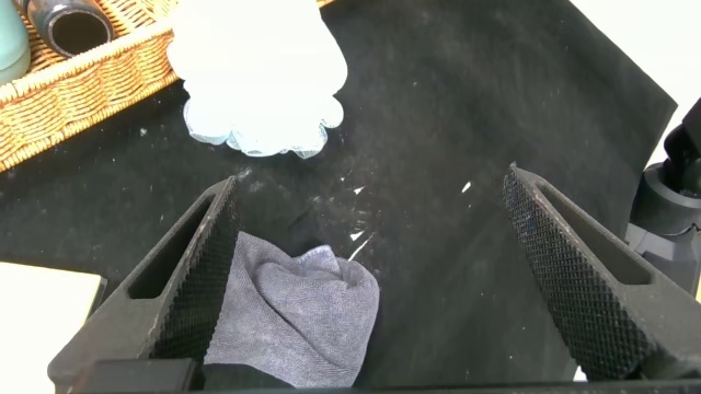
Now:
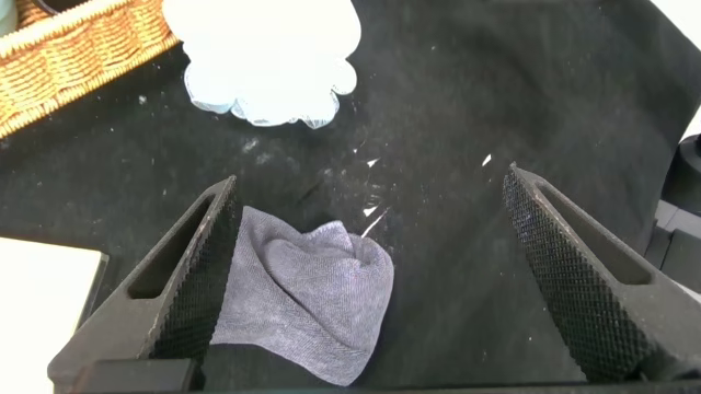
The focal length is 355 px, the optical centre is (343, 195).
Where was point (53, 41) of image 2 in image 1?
[65, 80]
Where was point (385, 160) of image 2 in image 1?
[370, 188]
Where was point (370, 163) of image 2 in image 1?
[357, 191]
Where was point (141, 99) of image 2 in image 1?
[142, 131]
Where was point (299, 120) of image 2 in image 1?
[290, 151]
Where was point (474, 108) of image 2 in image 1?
[454, 139]
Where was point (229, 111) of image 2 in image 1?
[224, 142]
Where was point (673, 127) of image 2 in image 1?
[637, 156]
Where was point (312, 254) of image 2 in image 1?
[302, 276]
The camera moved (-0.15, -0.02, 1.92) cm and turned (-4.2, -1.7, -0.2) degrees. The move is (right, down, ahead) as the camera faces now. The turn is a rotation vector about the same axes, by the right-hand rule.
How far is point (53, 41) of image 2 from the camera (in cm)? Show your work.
In image 1: (65, 80)
Lens distortion: small
Corrected for the turn = (65, 80) rotated by (4.2, 1.7, 0.2) degrees = (75, 53)
Shift in x = 75 - 53 = 22 px
Pixels from centre = 75 - 343 = -268 px
Depth = (focal length × move right - pixels from centre × move ahead) / shift = (355 × (-0.15) - (-268) × 1.92) / 22 = (-53.25 - (-514.56)) / 22 = 461.31 / 22 = 21.0 cm
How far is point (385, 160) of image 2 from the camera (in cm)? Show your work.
In image 1: (370, 188)
Lens distortion: small
Corrected for the turn = (370, 188) rotated by (4.2, 1.7, 0.2) degrees = (381, 162)
Shift in x = 381 - 385 = -4 px, too small to triangulate
Depth by eye ≈ 32.5 cm
